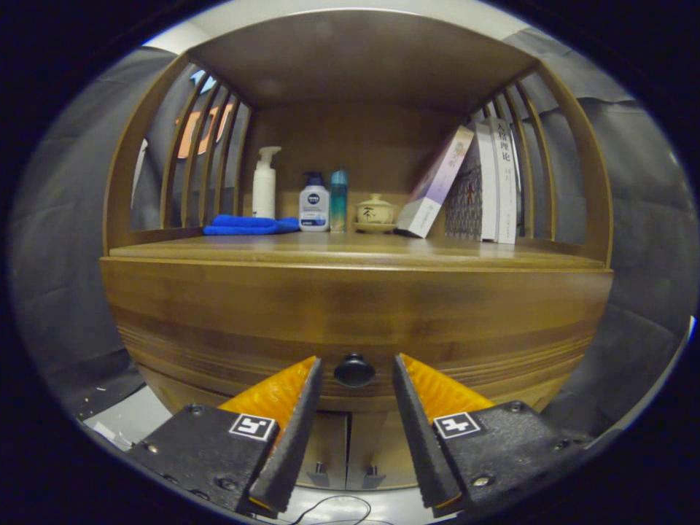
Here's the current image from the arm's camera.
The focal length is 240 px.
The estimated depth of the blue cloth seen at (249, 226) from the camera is 13.9 in.
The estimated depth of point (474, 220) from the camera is 13.5 in.
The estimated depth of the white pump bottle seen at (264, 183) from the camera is 15.8 in.
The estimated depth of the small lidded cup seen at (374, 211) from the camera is 15.9 in.
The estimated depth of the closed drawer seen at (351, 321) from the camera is 5.7 in.
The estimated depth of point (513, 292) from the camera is 5.4 in.
